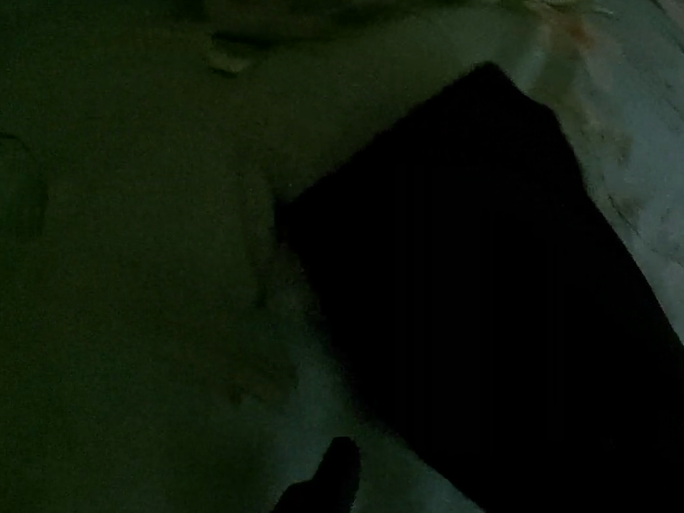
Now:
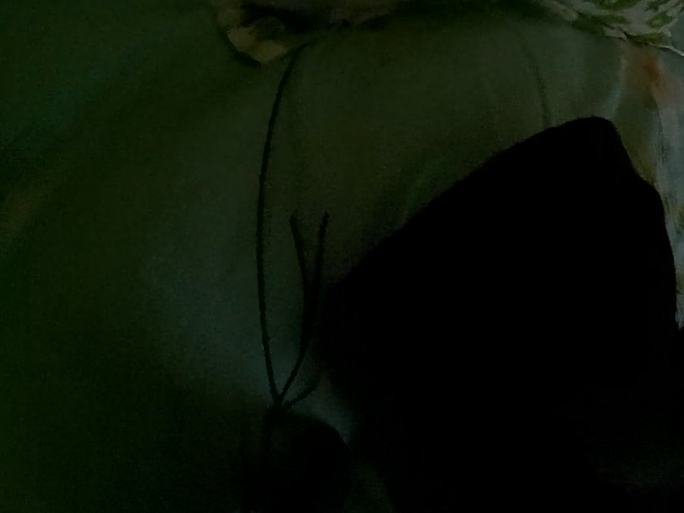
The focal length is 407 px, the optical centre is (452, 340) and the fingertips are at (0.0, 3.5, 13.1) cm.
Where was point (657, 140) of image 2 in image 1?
[583, 85]
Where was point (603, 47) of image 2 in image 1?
[525, 18]
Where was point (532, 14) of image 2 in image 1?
[453, 4]
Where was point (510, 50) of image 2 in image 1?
[427, 34]
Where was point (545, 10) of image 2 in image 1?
out of view
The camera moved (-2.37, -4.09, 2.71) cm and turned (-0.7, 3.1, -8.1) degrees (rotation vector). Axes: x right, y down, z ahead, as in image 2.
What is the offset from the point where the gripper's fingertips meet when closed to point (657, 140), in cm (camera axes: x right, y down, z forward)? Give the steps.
Same point in image 1: (583, 85)
Lens distortion: large, but it mostly cancels out here
With the camera's turn undone = (583, 85) rotated by (0.7, -3.1, 8.1) degrees = (594, 102)
Disparity in x = 594 - 657 = -63 px
Pixels from centre = 594 - 452 = 142 px
Depth = (focal length * move right - pixels from centre * move ahead) / disparity = (407 * (-2.37) - 142 * 2.71) / (-63) = (-964.59 - 384.82) / (-63) = -1349.41 / (-63) = 21.4 cm
Right of the camera ≈ 13.2 cm
Down from the camera ≈ -12.8 cm
From the fingertips = (right, down, depth) - fingertips = (13.2, -12.8, 21.4) - (0.0, 3.5, 13.1) = (13.2, -16.3, 8.3) cm
Would closing now pinch that exact spot? no
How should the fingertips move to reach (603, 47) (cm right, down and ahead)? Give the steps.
Same point in image 1: (525, 18)
Lens distortion: too large to triangulate
Estimated depth ≈ 19.7 cm
Right of the camera ≈ 9.7 cm
Down from the camera ≈ -18.8 cm
From the fingertips = (right, down, depth) - fingertips = (9.7, -18.8, 19.7) - (0.0, 3.5, 13.1) = (9.7, -22.3, 6.6) cm
Would closing now pinch that exact spot? no
